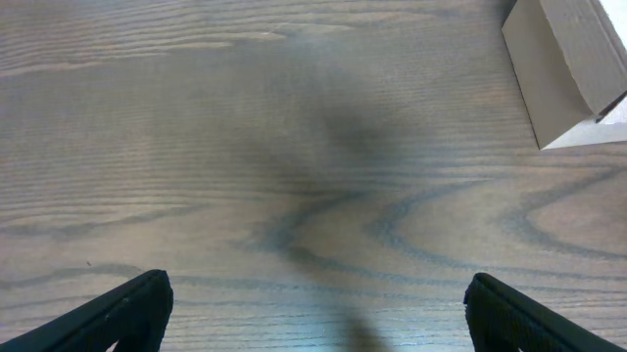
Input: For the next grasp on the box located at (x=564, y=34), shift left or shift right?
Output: right
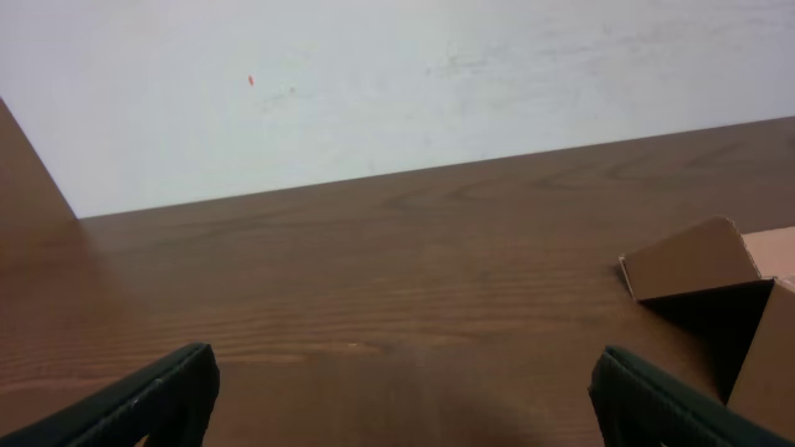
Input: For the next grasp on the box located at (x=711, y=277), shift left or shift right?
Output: right
